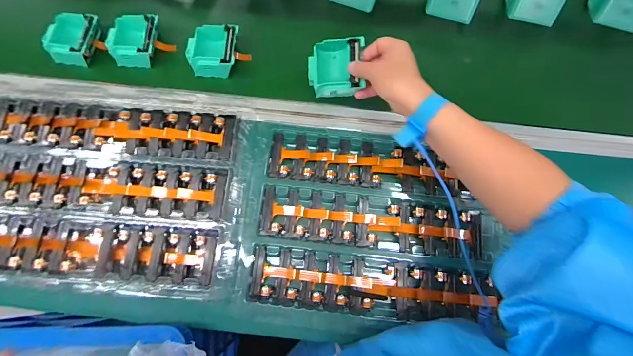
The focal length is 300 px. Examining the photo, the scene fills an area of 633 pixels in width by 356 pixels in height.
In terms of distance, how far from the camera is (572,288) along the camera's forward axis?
23.5 centimetres

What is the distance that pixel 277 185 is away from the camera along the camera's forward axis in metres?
0.434

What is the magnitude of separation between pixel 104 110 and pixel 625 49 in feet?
2.849

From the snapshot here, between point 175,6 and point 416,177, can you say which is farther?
point 175,6

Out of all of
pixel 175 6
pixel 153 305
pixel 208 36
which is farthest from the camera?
pixel 175 6

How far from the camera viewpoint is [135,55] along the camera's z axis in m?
0.488

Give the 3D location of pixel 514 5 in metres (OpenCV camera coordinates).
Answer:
(0.348, -0.304, 0.529)

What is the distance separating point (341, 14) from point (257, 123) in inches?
11.09

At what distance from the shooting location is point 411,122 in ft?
1.171

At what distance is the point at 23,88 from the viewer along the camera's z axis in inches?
17.98

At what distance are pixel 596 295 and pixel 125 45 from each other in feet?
2.122

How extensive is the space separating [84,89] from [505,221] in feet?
1.922

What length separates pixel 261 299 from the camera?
15.69 inches

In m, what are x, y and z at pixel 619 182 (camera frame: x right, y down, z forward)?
(0.501, 0.007, 0.497)

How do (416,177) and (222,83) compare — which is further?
(222,83)

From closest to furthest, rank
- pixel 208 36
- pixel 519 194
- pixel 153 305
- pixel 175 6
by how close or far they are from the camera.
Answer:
pixel 519 194, pixel 153 305, pixel 208 36, pixel 175 6

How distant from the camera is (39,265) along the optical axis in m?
0.392

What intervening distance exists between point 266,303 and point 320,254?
9.3 cm

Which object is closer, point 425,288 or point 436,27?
point 425,288

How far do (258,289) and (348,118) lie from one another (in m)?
0.283

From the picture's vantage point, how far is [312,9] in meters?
0.560

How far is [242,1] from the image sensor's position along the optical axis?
1.839ft

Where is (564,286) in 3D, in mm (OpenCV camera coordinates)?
(197, 86, 239)
